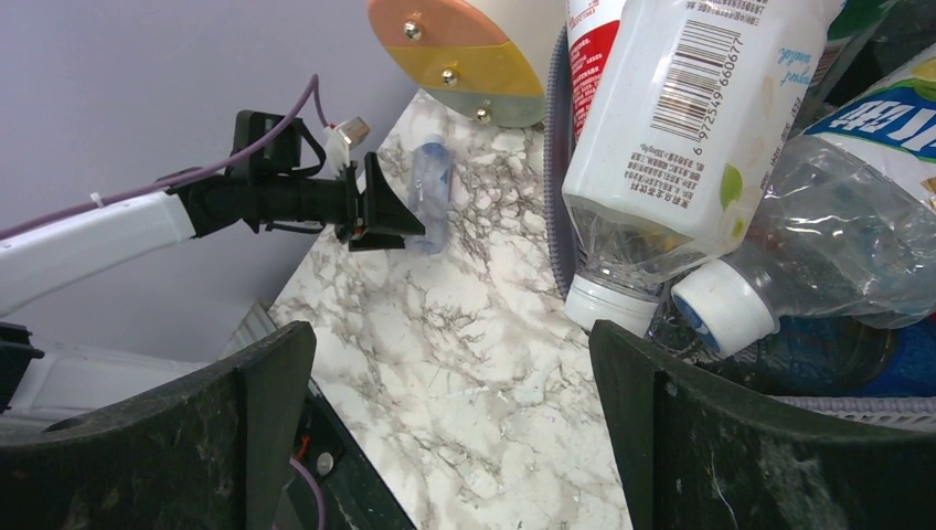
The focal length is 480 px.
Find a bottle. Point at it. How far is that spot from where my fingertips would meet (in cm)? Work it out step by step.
Where the fingertips would meet: at (449, 327), depth ≈ 14.9 cm
Bottle: at (833, 258), depth ≈ 14.4 cm
Ahead = object depth − fingertip depth = 14.4 − 14.9 = -0.5 cm
Right of the fingertips ≈ 11.7 cm
Down from the fingertips ≈ -2.1 cm
Straight-line distance = √(ahead² + right² + down²) = √((-0.5)² + 11.7² + (-2.1)²) = 11.9 cm
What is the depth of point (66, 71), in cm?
58.9
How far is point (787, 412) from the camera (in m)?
0.08
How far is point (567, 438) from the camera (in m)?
0.48
